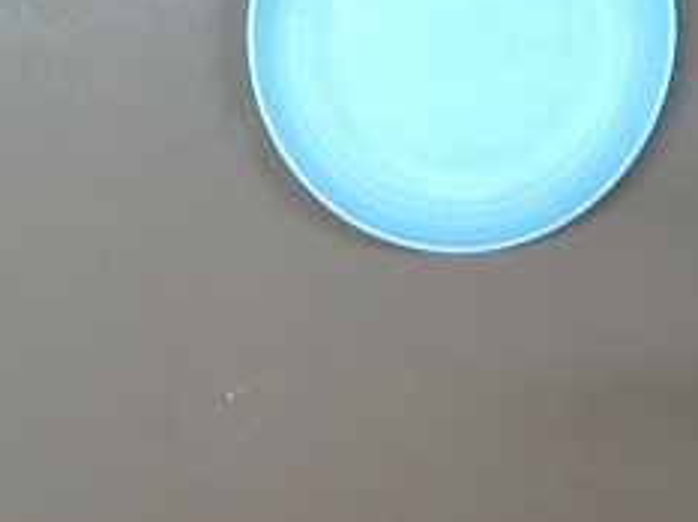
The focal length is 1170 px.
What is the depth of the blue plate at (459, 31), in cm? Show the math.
True size: about 20.0 cm
Edge pixels: (247, 31), (675, 31)
Size in pixels = 675 - 247 = 428 px
Distance from the camera = focal length * true size / size in pixels = 1170 * 20.0 / 428 = 54.7 cm
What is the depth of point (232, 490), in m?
0.629
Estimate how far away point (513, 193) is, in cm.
56.8
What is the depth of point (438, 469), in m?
0.621
